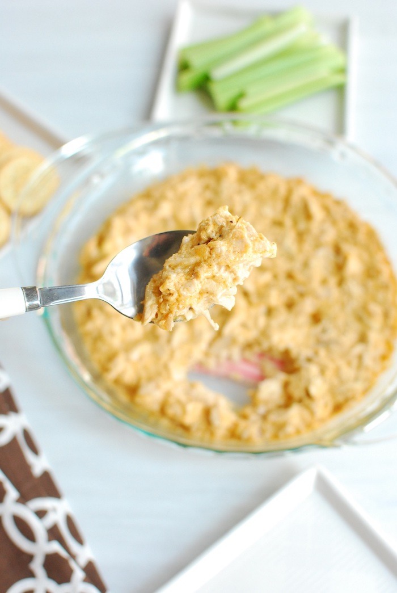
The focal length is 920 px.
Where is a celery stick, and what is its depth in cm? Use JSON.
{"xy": [240, 38], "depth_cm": 62.9}
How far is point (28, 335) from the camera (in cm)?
54.7
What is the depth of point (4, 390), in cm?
50.2
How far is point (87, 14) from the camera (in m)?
0.683
